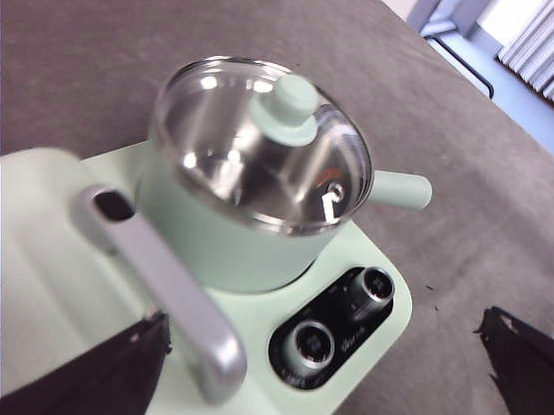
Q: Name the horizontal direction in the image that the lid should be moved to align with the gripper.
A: Right
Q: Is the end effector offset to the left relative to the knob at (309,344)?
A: No
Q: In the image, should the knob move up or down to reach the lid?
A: Up
